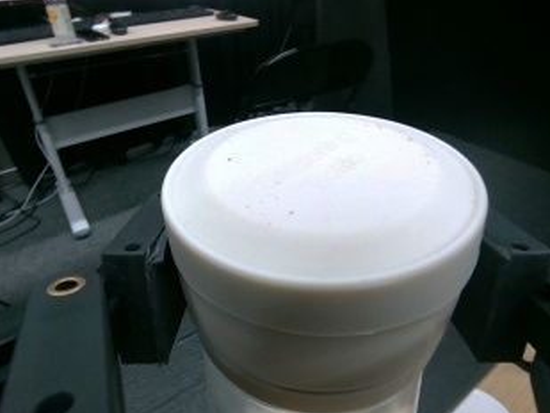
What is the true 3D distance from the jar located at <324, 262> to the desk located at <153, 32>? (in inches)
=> 65.5
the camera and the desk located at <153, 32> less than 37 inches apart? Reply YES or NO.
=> NO
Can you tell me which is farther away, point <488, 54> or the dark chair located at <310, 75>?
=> dark chair located at <310, 75>
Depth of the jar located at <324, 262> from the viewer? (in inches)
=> 2.4
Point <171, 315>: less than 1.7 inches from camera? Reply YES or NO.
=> NO
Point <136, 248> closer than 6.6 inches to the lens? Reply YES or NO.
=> YES
